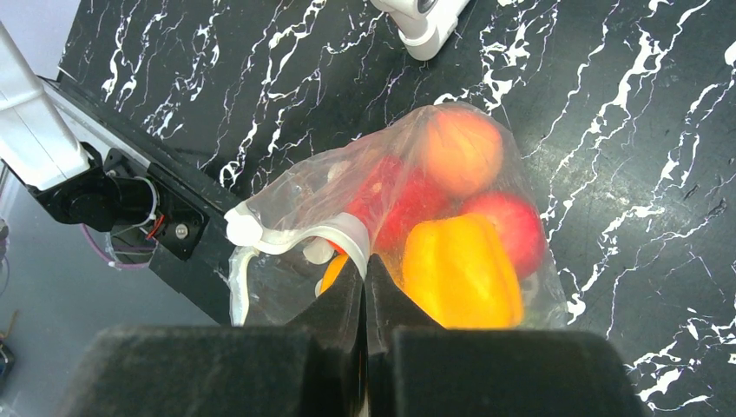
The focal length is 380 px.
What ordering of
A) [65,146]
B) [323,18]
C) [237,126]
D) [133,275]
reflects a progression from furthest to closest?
[133,275], [237,126], [323,18], [65,146]

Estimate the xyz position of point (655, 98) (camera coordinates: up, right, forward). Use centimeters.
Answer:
(9.5, 23.9, 31.0)

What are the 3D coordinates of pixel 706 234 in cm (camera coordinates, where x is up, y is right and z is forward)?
(-1.8, 27.2, 29.9)

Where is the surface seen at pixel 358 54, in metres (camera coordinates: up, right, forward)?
(0.170, -0.011, 0.403)

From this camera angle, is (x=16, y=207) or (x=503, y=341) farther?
(x=16, y=207)

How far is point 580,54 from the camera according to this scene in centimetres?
32.9

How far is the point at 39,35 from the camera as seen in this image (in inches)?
22.47

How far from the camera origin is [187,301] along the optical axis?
0.49 meters

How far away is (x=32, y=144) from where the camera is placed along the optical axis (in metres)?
0.33

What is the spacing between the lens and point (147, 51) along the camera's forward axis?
51.1cm

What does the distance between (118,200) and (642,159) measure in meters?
0.53

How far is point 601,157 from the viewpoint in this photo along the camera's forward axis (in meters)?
0.32

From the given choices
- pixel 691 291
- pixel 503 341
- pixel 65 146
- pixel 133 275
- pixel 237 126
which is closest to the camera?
pixel 503 341

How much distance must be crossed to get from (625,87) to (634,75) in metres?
0.01

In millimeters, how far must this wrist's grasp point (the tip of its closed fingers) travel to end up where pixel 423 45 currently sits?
256

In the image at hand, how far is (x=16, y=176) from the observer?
0.34 m

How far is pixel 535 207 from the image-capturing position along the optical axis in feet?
1.11

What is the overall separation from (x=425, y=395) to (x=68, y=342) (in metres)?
0.74

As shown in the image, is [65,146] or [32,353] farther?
[32,353]

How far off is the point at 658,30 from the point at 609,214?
0.513ft

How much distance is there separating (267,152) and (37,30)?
45.3 cm

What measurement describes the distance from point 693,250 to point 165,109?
23.44 inches

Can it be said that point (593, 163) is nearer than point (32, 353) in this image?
Yes

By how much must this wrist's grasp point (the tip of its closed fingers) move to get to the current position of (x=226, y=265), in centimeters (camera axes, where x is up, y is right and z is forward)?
(-4.7, -17.4, 31.6)

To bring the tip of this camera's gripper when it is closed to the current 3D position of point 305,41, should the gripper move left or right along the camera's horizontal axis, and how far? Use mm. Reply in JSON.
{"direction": "left", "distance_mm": 70}

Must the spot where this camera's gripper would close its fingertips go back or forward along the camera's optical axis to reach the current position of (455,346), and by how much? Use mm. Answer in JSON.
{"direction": "back", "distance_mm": 116}

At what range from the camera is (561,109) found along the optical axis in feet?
1.10
